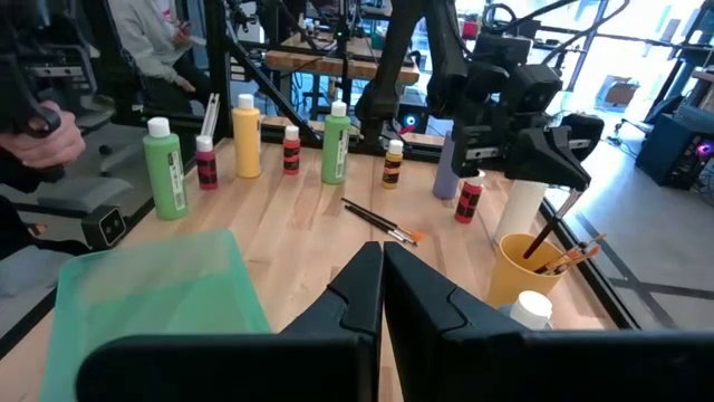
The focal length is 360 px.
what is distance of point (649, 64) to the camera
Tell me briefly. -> The z-distance from the camera to point (649, 64) is 3.876 m.
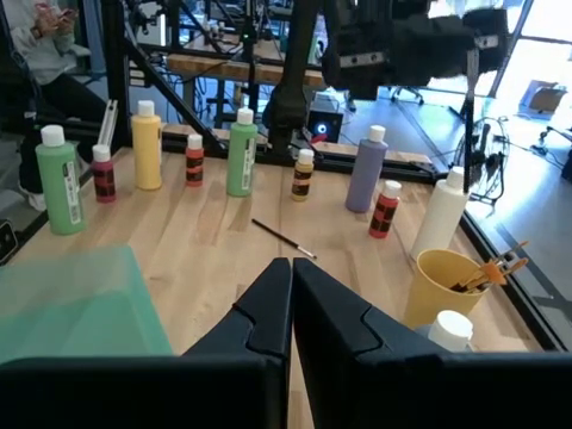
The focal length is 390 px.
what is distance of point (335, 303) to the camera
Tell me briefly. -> The z-distance from the camera to point (335, 303) is 0.077 m.
